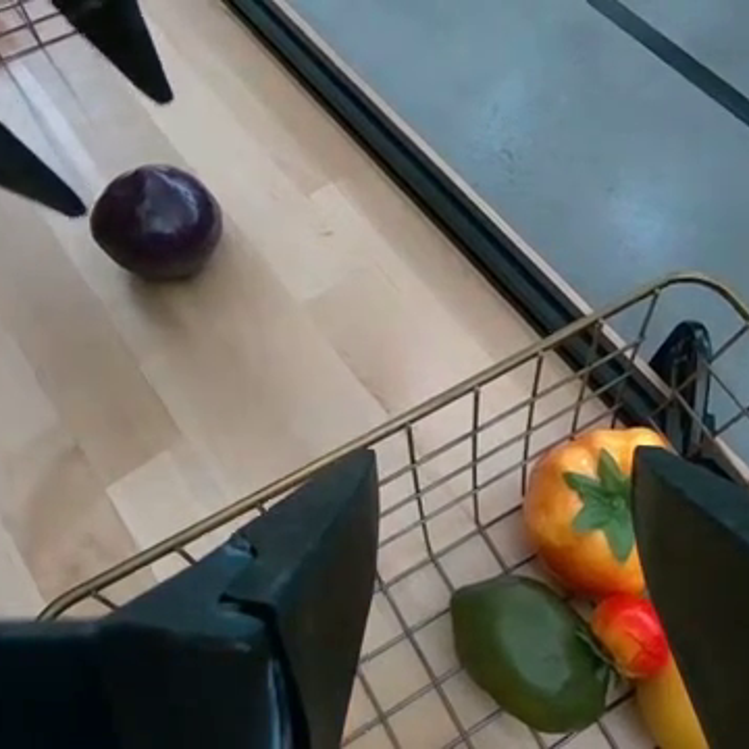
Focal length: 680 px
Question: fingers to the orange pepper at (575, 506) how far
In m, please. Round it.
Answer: 0.20

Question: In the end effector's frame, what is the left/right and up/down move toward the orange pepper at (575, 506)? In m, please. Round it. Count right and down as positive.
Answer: (0.05, 0.10)

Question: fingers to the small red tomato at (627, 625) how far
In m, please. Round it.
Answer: 0.20

